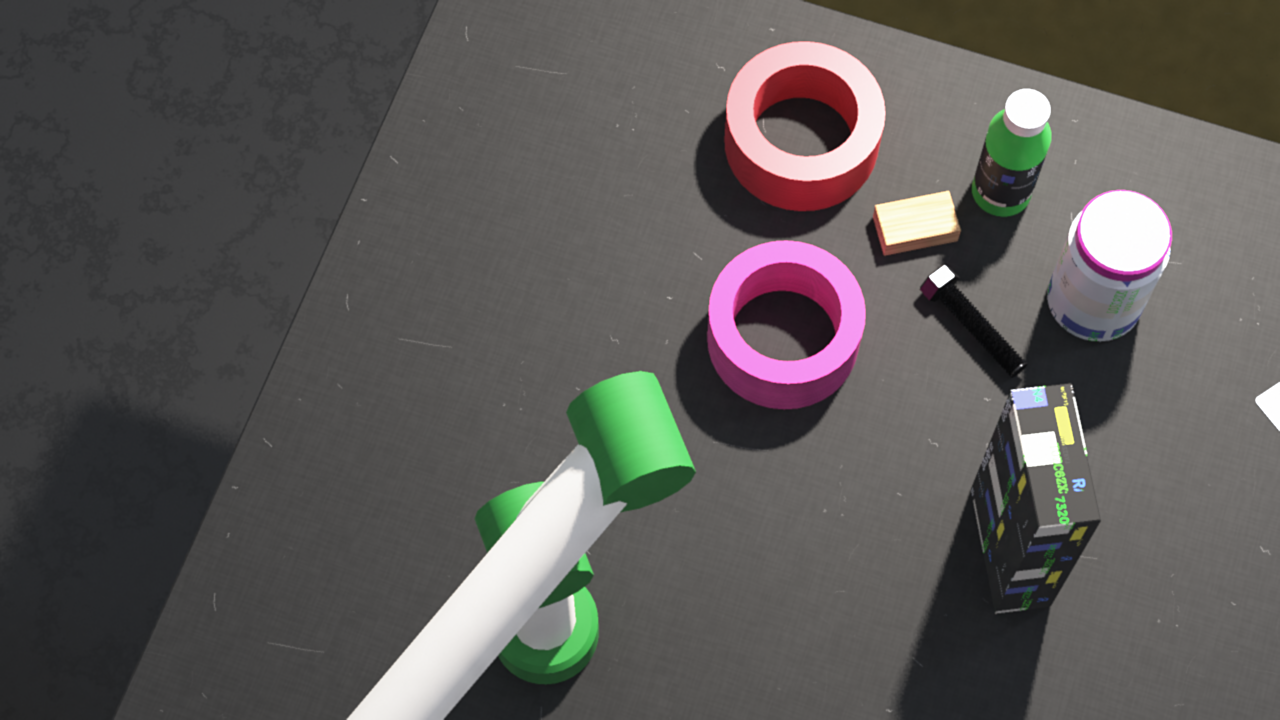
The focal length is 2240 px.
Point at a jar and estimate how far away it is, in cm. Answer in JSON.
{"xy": [1109, 265], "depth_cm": 149.1}
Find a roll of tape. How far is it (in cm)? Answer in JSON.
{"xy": [801, 278], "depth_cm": 158.5}
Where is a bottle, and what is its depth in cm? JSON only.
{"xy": [1013, 154], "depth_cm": 155.1}
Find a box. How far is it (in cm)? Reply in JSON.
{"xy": [1034, 498], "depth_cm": 135.5}
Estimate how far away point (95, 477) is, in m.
2.335
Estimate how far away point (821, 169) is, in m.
1.593
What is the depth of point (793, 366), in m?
1.534
